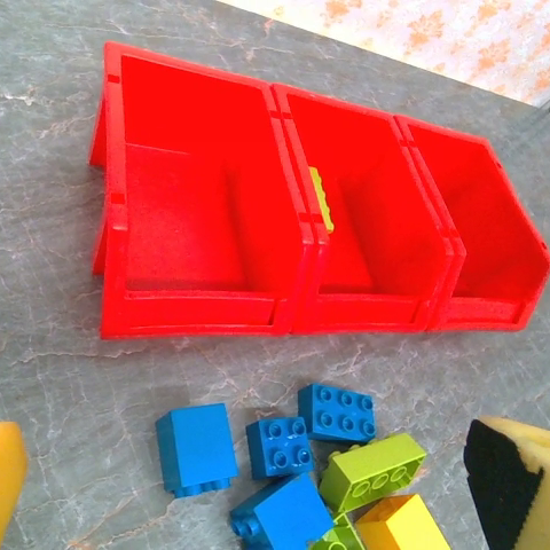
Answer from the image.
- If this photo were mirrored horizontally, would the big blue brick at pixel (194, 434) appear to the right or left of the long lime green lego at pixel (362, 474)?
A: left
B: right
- B: right
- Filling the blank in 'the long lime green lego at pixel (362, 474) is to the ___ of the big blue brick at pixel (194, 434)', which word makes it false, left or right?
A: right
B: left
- B: left
